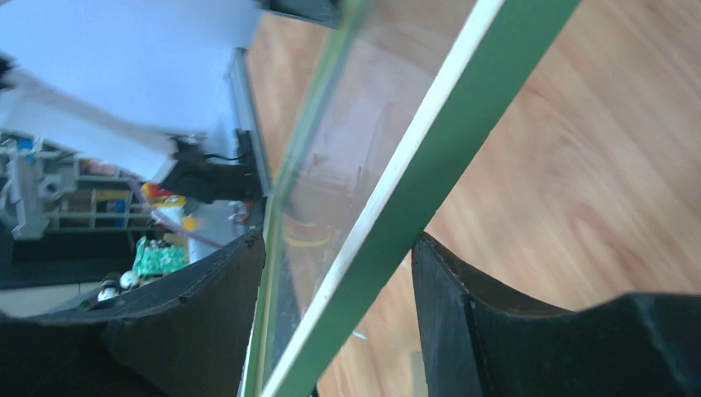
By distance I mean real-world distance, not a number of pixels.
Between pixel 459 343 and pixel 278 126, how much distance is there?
1.684 feet

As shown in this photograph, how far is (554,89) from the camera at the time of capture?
8.53 inches

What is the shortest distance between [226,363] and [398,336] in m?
0.244

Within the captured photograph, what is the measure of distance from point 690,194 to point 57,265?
4.622 m

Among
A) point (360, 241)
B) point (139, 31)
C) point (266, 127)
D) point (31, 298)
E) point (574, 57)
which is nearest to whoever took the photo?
point (360, 241)

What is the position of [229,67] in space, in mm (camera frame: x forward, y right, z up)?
(777, -258, 284)

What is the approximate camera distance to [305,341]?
15.2 cm

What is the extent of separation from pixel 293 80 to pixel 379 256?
439 mm

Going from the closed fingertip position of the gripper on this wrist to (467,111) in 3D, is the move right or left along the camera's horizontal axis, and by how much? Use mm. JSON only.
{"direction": "right", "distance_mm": 42}

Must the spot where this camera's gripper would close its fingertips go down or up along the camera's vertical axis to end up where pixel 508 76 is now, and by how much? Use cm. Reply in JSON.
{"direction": "up", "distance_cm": 5.3}

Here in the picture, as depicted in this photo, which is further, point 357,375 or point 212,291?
point 357,375

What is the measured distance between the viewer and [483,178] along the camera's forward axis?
0.255 meters

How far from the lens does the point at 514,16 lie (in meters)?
0.095

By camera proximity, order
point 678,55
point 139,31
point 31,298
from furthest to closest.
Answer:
1. point 31,298
2. point 139,31
3. point 678,55

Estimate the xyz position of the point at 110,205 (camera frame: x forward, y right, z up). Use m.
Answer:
(4.723, -3.177, -0.120)

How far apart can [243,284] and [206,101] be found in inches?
32.29

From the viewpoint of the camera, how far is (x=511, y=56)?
100 millimetres

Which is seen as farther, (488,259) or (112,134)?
(112,134)

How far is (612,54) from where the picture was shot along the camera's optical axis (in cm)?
19.2

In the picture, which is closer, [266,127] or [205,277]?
[205,277]

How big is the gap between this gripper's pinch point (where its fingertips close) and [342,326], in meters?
0.037

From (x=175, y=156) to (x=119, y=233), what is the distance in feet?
16.294

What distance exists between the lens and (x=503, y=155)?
244mm

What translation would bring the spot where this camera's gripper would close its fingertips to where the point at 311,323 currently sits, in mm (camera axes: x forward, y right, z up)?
(0, -9, -36)

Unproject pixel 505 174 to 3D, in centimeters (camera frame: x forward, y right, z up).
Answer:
(24.2, 10.9, 1.5)

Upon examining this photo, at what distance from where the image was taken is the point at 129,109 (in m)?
0.798

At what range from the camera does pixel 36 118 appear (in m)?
0.408
